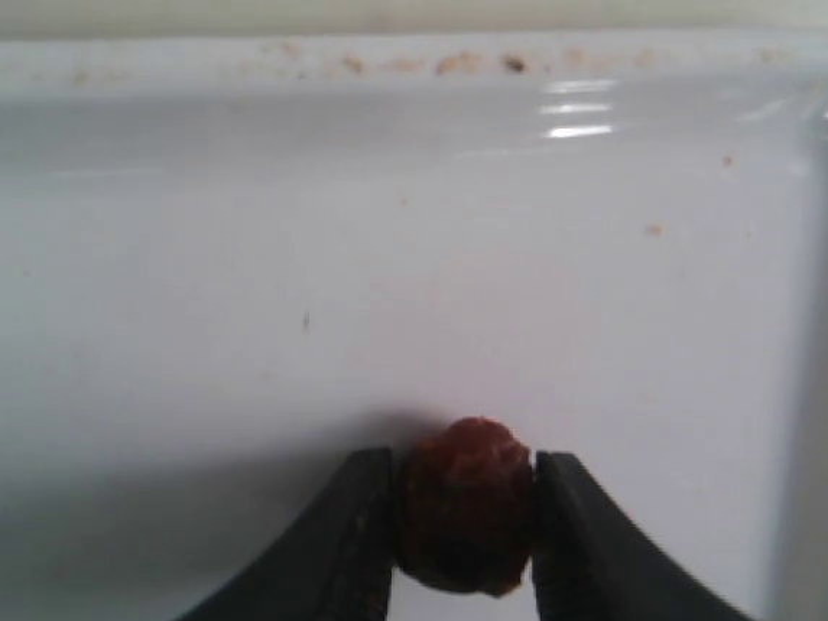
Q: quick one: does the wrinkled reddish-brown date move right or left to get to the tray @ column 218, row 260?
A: left
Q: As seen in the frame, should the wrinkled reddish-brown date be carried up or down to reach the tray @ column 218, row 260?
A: up
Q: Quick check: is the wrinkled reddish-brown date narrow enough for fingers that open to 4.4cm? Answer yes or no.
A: yes
